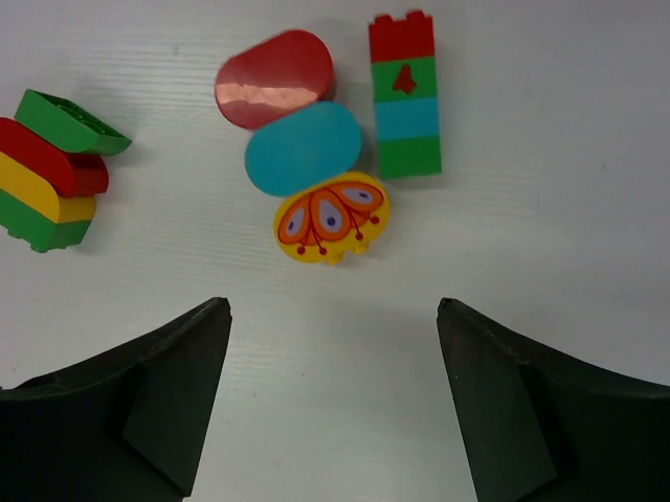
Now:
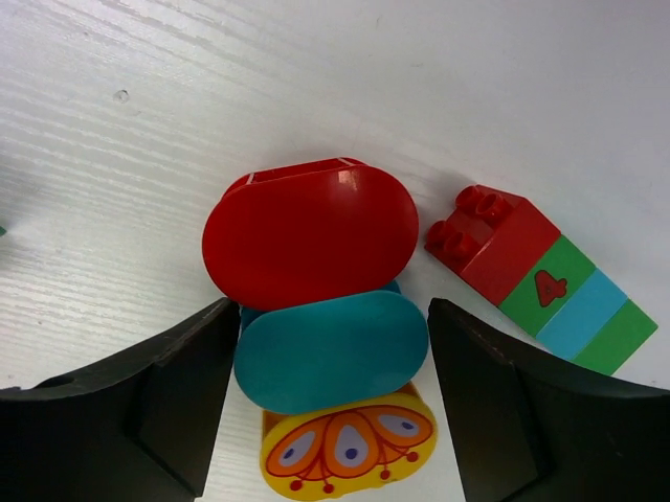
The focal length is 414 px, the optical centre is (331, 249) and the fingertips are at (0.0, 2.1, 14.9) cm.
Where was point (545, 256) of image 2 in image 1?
[416, 59]
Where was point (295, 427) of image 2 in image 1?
[290, 205]
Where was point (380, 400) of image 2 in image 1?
[340, 178]
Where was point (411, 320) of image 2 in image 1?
[345, 117]
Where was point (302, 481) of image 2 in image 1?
[304, 246]
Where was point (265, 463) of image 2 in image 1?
[277, 235]
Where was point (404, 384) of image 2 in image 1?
[353, 164]
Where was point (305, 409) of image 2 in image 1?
[293, 191]
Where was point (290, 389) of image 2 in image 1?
[280, 177]
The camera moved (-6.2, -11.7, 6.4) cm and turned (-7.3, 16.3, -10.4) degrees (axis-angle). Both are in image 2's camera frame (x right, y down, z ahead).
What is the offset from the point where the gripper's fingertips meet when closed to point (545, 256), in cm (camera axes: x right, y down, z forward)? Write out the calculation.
Match in image 1: (416, 59)
Lens distortion: small
With the camera's turn undone = (416, 59) rotated by (7.3, -16.3, 10.4) degrees = (338, 7)
Parallax in y = 7 − 256 = -249 px
Pixels from centre = 7 − 249 = -242 px
Depth = (focal length × move down − pixels from centre × move ahead) / parallax = (414 × (-11.7) − (-242) × 6.4) / (-249) = (-4843.8 − (-1548.8)) / (-249) = -3295 / (-249) = 13.2 cm
Right of the camera = (x − centre x) × depth / focal length = (545 − 331) × 13.2 / 414 = 6.8 cm
Down from the camera = (y − centre y) × depth / focal length = (256 − 249) × 13.2 / 414 = 0.2 cm
Offset = (right, down, depth) − fingertips = (6.8, 0.2, 13.2) − (0.0, 2.1, 14.9) = (6.8, -1.9, -1.7) cm
Between the fingers? no
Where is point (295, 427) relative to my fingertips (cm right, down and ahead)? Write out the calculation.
Match in image 1: (290, 205)
Lens distortion: small
With the camera's turn undone = (290, 205) rotated by (7.3, -16.3, 10.4) degrees = (177, 127)
Parallax in y = 127 − 427 = -300 px
Pixels from centre = 127 − 249 = -122 px
Depth = (focal length × move down − pixels from centre × move ahead) / parallax = (414 × (-11.7) − (-122) × 6.4) / (-300) = (-4843.8 − (-780.8)) / (-300) = -4063 / (-300) = 13.5 cm
Right of the camera = (x − centre x) × depth / focal length = (295 − 331) × 13.5 / 414 = -1.2 cm
Down from the camera = (y − centre y) × depth / focal length = (427 − 249) × 13.5 / 414 = 5.8 cm
Offset = (right, down, depth) − fingertips = (-1.2, 5.8, 13.5) − (0.0, 2.1, 14.9) = (-1.2, 3.7, -1.4) cm
Between the fingers? maybe
